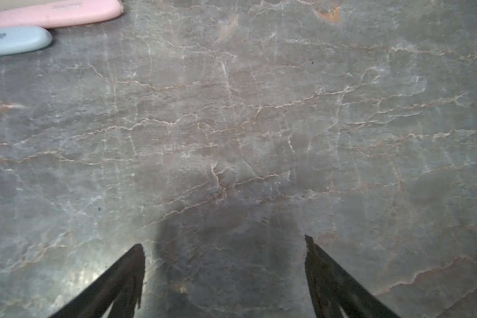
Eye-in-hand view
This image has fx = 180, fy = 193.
Sideways, where's the pink handle at <51, 15> compared to the fingertips? Report lengths in meters.
0.114 left
Teleop check: in the wrist view, should I jog up or down to line up with the pink handle at <51, 15>, and how far? Report lengths in meters.
0.112 up
How far must I push the gripper forward so the fingertips line up with the pink handle at <51, 15>? Report lengths in meters.
0.078
